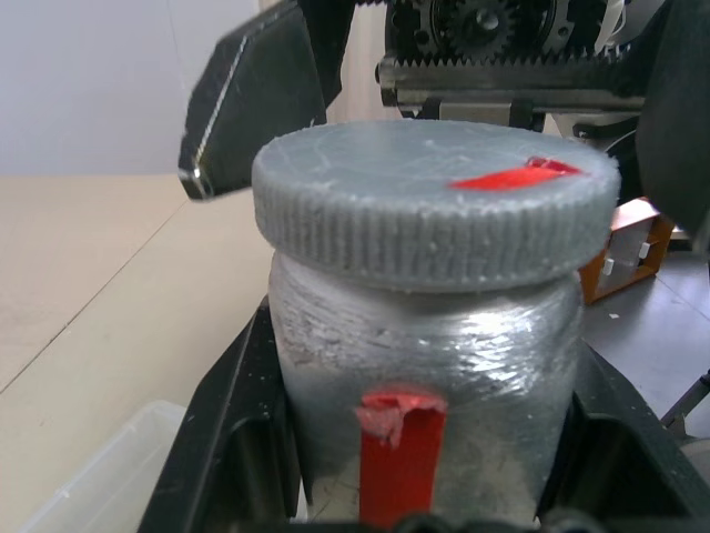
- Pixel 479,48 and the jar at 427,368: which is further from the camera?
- Pixel 479,48
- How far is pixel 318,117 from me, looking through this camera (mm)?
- 109 millimetres
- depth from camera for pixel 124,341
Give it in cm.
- 33.4 centimetres
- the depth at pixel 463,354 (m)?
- 0.053 metres
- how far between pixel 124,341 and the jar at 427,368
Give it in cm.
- 34.0 centimetres
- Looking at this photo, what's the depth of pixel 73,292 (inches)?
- 15.5 inches
